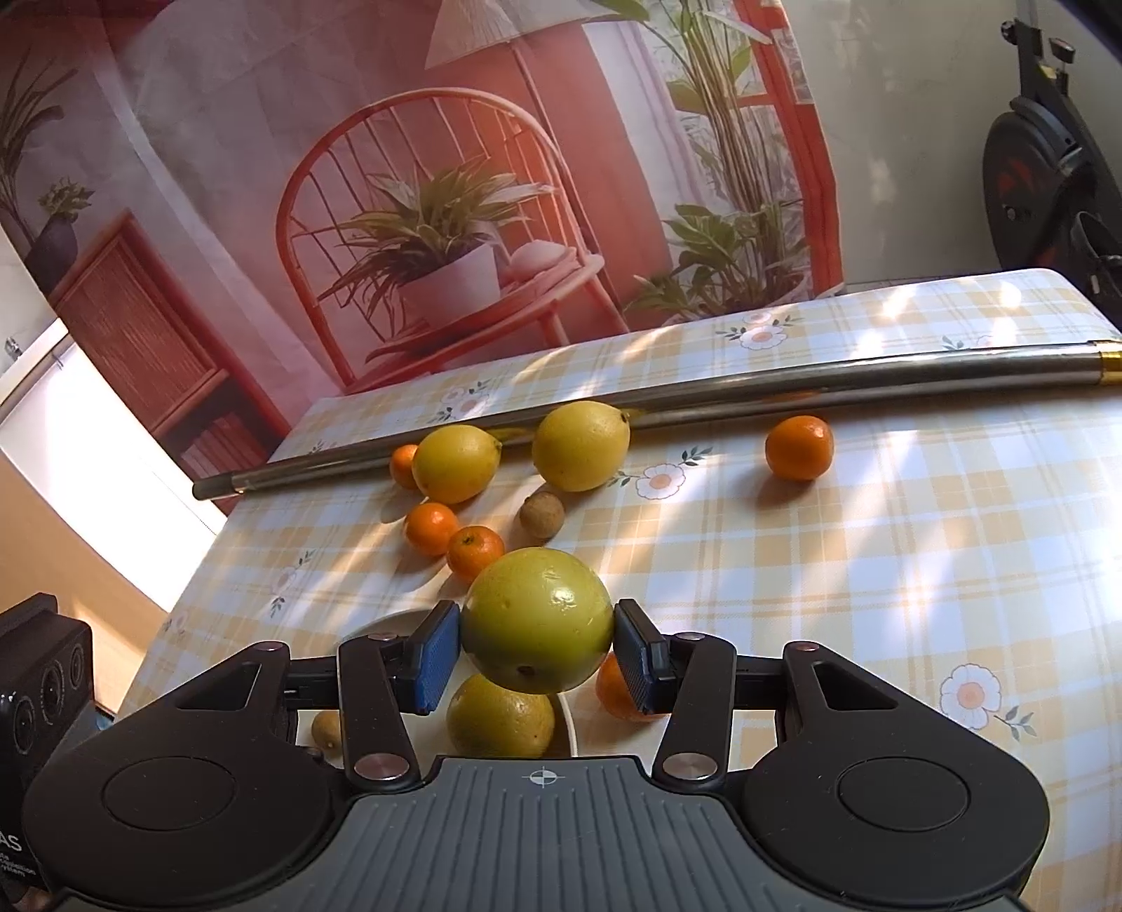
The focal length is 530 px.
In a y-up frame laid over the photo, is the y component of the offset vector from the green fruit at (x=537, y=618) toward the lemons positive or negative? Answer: positive
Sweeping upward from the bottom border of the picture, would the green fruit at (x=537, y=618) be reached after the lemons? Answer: no
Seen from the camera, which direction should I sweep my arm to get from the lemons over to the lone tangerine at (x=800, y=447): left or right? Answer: right
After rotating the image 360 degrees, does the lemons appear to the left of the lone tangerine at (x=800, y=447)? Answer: yes
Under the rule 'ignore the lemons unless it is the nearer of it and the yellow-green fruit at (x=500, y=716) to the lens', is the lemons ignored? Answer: yes
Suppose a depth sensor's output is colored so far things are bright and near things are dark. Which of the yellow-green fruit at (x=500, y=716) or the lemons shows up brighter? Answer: the lemons
